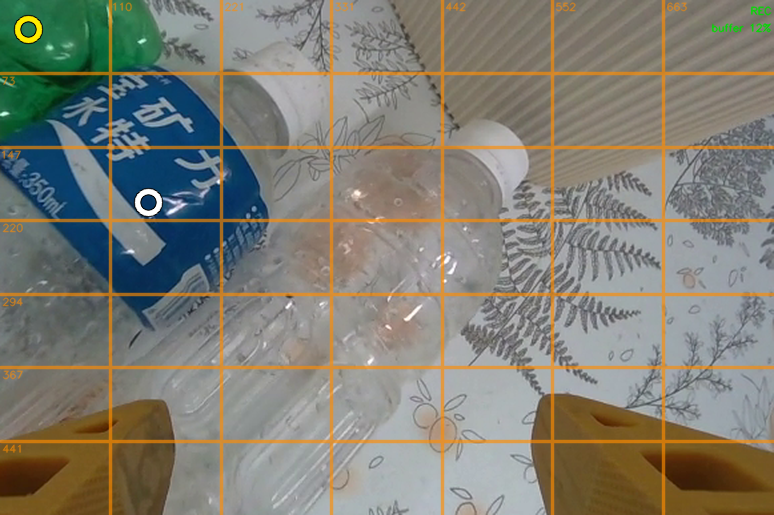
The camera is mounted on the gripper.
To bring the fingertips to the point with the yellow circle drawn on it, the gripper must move 8.2 centimeters left, 6.1 centimeters up and 7.0 centimeters forward.
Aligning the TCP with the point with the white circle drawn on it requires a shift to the left.
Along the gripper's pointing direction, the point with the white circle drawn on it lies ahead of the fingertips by 4.2 centimeters.
